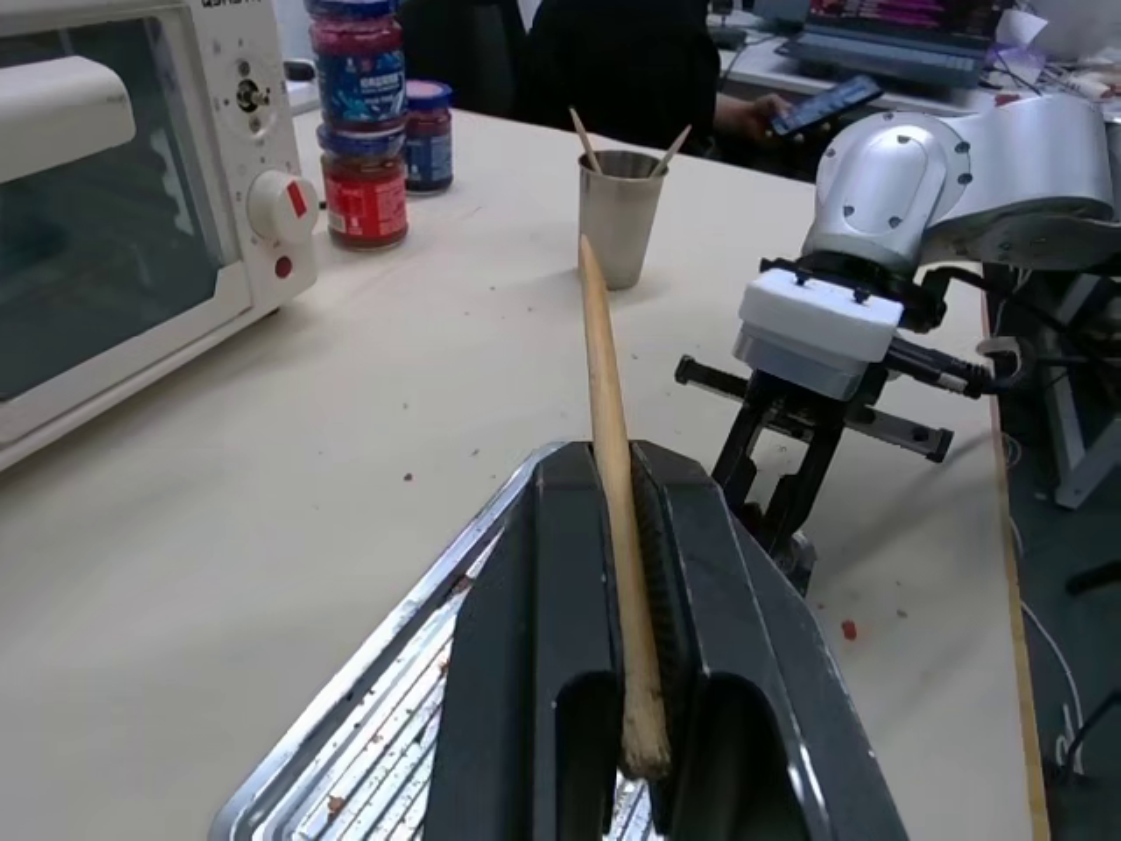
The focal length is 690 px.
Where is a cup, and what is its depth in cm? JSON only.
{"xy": [620, 197], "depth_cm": 46.8}
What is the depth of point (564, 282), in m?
0.523
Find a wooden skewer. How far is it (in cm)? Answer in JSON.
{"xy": [643, 717], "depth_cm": 6.6}
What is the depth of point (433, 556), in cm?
30.8
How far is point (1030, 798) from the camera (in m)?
0.252
